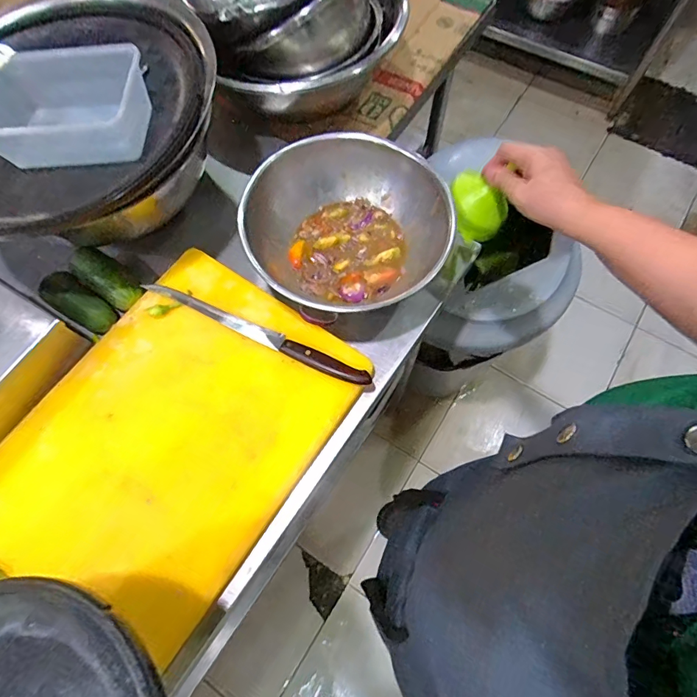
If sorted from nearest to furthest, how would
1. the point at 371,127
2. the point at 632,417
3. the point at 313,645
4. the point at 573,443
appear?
the point at 632,417, the point at 573,443, the point at 371,127, the point at 313,645

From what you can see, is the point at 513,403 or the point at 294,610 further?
the point at 513,403

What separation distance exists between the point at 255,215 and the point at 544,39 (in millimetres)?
2515

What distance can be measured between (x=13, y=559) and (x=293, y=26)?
79.1 centimetres

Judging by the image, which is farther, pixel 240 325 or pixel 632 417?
pixel 240 325

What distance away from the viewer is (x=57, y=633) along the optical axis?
11.93 inches

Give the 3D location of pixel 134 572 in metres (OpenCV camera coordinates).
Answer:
(-0.227, 0.238, 0.454)

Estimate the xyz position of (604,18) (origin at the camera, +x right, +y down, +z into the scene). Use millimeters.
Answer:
(1249, -1608, 2082)

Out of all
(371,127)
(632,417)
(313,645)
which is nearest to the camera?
(632,417)

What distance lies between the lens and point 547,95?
7.215 feet

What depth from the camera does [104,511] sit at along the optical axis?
1.571ft

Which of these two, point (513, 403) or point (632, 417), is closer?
point (632, 417)

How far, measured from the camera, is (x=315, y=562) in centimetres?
132.3

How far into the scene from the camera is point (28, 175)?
48.5 centimetres

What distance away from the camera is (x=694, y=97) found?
210.1 centimetres

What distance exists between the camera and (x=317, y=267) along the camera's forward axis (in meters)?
0.591

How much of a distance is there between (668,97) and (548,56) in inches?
24.32

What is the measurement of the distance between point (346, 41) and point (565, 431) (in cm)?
71.4

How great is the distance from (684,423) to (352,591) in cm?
130.8

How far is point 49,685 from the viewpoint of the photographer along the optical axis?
0.294 m

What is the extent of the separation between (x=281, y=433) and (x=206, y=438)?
92 mm

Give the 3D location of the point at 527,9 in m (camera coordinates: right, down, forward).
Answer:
(0.884, -1.670, 2.103)

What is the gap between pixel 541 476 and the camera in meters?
0.255
